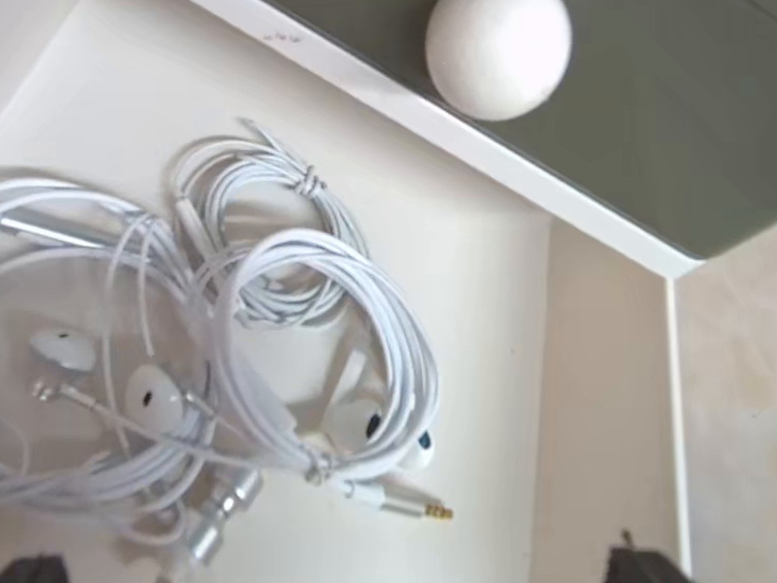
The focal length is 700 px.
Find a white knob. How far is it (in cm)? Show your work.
Position in the image: (500, 29)
Opposite edges: (426, 43), (571, 43)
Size in the image = 571 - 426 = 145 px
Physical size ≈ 2.8 cm
Depth = focal length · physical size / size in the image = 700 · 2.8 / 145 = 13.5 cm
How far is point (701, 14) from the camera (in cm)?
14.1
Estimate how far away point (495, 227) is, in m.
0.26
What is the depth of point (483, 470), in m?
0.21
